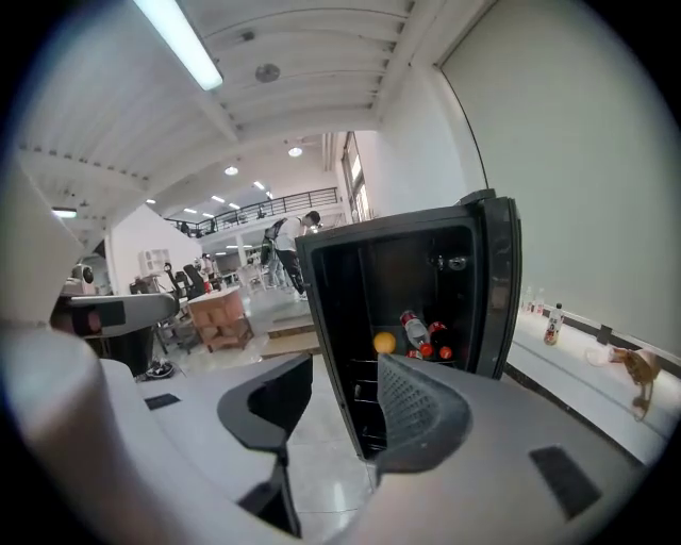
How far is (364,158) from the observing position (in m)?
2.941

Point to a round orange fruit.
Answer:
(382, 343)

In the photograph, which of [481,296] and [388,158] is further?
[388,158]

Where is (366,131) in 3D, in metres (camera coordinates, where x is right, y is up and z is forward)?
(0.457, 2.691, 2.421)

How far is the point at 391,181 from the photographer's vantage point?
216.4 centimetres

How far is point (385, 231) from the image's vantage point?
29.6cm

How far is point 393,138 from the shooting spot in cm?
172.4

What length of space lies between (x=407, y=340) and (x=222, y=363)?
7.617ft

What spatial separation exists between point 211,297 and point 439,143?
10.129ft

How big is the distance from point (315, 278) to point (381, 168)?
2753 mm

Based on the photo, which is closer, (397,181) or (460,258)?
(460,258)

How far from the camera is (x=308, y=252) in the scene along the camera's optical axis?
0.367 metres

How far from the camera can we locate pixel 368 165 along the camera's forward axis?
2850 mm

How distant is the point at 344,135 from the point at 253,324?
6.444 m

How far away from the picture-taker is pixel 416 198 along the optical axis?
1669 millimetres

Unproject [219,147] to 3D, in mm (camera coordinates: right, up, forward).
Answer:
(-1770, 1843, 1625)

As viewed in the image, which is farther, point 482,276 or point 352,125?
point 352,125

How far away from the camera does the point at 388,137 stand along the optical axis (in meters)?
1.815
